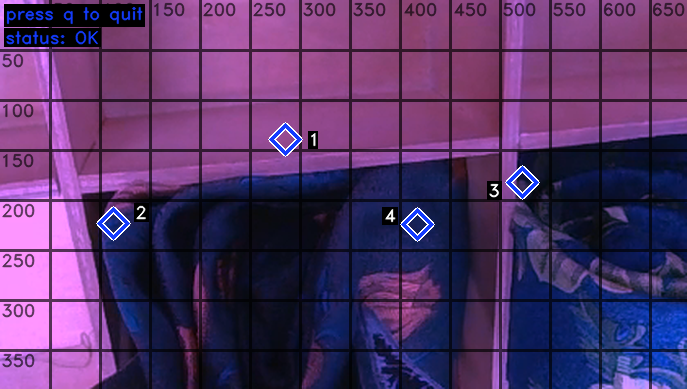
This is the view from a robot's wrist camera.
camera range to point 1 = 14.5 centimetres
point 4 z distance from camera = 14.7 centimetres
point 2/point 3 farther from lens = Point 3
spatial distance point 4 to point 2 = 6.1 centimetres
